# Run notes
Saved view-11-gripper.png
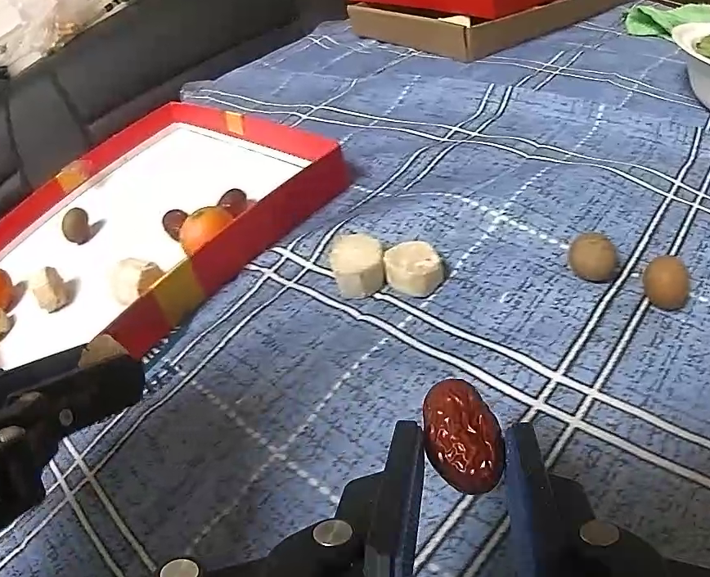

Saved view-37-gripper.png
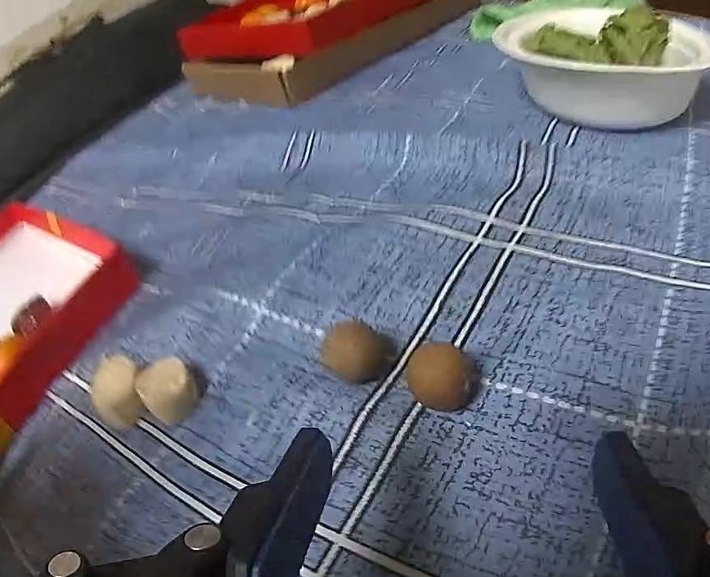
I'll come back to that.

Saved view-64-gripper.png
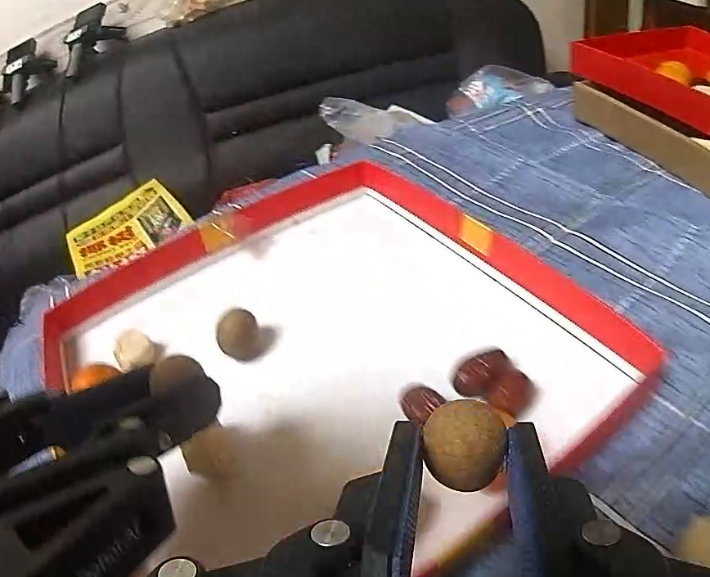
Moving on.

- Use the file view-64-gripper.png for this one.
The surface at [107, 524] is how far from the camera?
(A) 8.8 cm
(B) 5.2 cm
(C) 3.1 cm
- (A) 8.8 cm
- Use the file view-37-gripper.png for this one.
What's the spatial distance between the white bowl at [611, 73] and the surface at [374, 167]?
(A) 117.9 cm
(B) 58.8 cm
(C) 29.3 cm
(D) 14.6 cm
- (D) 14.6 cm
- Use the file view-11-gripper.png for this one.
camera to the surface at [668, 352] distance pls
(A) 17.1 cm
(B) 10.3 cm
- (A) 17.1 cm
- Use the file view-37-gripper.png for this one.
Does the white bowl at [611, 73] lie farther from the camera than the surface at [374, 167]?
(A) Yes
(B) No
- (B) No
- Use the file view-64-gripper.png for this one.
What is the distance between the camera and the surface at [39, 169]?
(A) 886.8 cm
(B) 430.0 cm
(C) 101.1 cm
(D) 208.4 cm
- (C) 101.1 cm
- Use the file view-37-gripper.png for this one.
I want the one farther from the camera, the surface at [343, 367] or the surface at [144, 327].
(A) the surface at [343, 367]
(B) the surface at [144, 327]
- (B) the surface at [144, 327]
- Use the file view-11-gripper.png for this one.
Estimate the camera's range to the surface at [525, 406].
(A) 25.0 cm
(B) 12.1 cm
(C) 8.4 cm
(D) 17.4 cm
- (D) 17.4 cm
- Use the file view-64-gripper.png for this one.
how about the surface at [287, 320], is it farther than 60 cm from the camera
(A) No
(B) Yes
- (A) No
